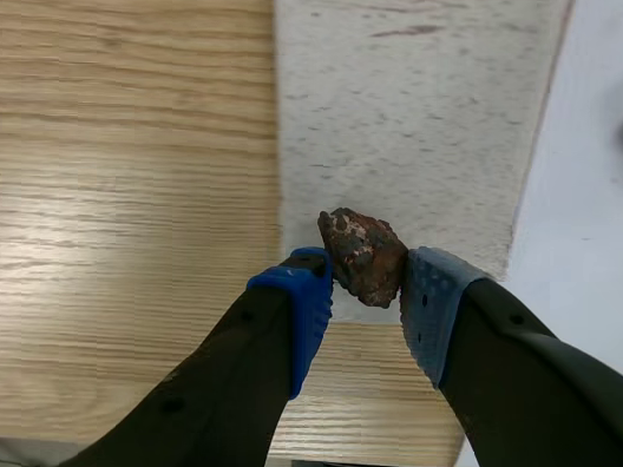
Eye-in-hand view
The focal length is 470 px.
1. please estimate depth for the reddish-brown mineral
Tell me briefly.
Somewhere near 5.0 inches.
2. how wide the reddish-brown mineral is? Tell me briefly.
About 0.9 inches, judging by the image.
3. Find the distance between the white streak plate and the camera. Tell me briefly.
4.2 inches or so.
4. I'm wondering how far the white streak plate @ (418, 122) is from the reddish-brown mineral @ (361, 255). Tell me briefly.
1.5 inches or so.
